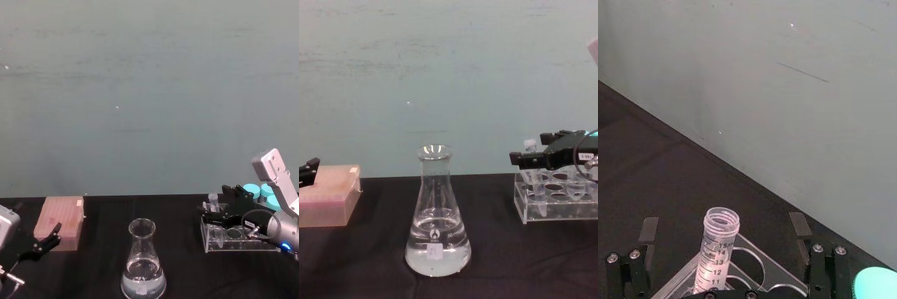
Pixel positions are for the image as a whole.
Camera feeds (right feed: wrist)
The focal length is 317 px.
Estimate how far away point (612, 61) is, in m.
1.084
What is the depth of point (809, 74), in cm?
63.8
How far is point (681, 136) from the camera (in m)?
0.407
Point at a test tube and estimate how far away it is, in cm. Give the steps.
Pixel: (716, 247)
Edges: (700, 249), (731, 254)
Span in pixels = √((731 - 700)² + (254 - 249)²) = 31 px
Actual span ≈ 1.6 cm
Distance from the camera = focal length × actual span / span in pixels = 317 × 1.6 / 31 = 16.4 cm
